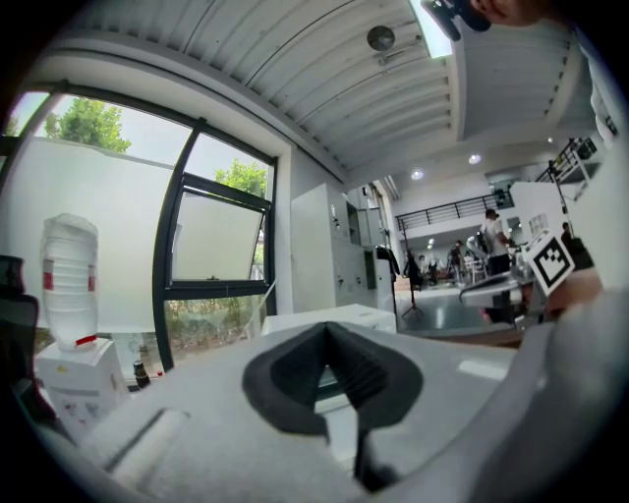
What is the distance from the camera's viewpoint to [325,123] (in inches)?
56.07

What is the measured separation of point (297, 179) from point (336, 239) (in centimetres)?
84.9

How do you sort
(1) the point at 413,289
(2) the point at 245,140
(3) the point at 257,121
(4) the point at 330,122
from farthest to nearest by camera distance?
(1) the point at 413,289 > (4) the point at 330,122 > (2) the point at 245,140 > (3) the point at 257,121

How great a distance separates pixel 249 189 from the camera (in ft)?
4.463

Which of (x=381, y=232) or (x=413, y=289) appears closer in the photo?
(x=381, y=232)

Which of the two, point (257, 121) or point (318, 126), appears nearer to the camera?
point (257, 121)

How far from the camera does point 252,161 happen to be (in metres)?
1.400

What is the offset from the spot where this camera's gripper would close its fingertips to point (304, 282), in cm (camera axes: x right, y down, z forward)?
(-14.6, 19.7, 100.2)

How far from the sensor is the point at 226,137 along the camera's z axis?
1.112 m

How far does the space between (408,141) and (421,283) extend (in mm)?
2112

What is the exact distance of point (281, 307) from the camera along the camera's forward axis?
48.99 inches

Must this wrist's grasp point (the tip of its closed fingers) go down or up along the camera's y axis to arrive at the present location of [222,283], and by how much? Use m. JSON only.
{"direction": "down", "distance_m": 0.202}

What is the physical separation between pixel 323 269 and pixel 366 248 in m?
0.647

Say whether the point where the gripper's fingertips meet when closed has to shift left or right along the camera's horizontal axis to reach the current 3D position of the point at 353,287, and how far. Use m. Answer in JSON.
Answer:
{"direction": "right", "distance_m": 0.239}

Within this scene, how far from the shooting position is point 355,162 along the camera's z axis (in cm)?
211.6

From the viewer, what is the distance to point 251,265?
1.443 meters

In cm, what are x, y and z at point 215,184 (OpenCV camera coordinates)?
(-89.1, -55.0, 102.7)

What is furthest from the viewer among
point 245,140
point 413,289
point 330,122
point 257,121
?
point 413,289

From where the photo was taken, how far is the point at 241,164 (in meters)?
1.293

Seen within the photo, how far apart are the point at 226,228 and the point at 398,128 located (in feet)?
7.505

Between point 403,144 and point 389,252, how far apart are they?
2.109 metres

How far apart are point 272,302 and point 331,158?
6.672ft

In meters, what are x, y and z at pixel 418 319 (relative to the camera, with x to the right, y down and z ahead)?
(1.491, 1.093, 1.950)

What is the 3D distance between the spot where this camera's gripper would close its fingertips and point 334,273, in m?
0.864

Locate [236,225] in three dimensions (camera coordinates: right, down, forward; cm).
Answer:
(-80.9, -23.0, 127.6)

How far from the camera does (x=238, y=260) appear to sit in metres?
1.323

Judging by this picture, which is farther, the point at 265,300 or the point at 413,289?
the point at 413,289
